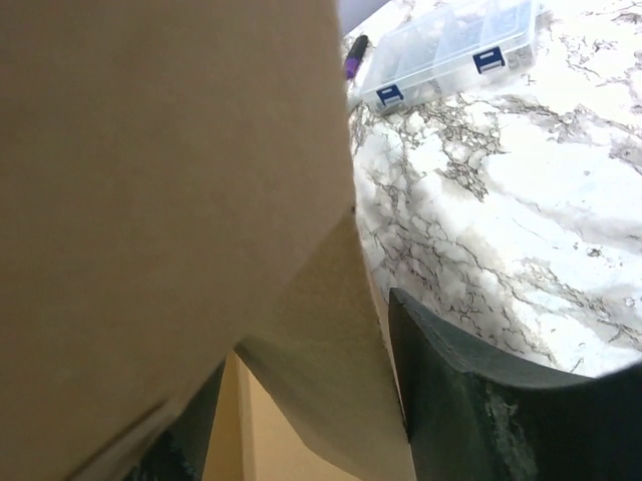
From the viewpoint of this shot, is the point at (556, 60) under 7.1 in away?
No.
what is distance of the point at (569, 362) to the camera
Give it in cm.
24.6 cm.
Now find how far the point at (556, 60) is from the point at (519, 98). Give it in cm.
5.5 cm.
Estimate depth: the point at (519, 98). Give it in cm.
39.7 cm.
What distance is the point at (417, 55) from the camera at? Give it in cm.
47.7 cm.
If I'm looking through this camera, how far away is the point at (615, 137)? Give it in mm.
312 mm.
